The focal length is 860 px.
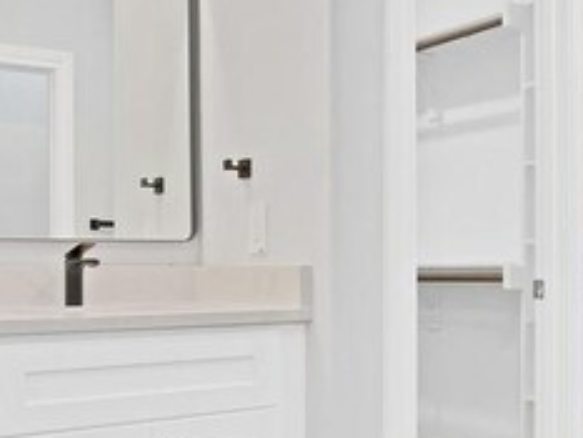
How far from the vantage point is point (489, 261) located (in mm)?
3636

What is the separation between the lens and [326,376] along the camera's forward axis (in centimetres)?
200

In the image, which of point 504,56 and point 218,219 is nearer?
point 218,219

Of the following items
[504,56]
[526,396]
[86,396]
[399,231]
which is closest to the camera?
[86,396]

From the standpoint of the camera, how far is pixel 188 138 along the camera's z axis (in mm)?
2456

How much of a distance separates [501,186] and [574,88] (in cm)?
106

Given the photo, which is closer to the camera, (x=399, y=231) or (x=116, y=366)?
(x=116, y=366)

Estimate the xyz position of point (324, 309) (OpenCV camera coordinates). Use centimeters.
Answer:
(8, 22, 201)

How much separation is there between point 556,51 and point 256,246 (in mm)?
1098

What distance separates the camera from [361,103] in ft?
6.79

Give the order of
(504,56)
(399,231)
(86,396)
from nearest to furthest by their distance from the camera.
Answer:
(86,396), (399,231), (504,56)

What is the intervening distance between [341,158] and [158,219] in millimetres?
631

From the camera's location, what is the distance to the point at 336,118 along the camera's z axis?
2026 millimetres

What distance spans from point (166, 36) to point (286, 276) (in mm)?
834

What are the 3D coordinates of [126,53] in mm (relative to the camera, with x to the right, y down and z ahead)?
(-456, -449, 2393)

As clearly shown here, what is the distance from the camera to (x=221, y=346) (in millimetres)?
1919

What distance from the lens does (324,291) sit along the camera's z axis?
2012mm

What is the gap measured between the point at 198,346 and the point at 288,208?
0.44 m

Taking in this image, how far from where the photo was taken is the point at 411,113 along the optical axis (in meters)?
2.12

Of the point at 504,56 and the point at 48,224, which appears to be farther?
the point at 504,56

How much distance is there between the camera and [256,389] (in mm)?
1959

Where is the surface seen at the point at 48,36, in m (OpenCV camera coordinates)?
(-0.64, -0.47, 2.27)

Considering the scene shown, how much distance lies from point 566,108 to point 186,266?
3.94 feet
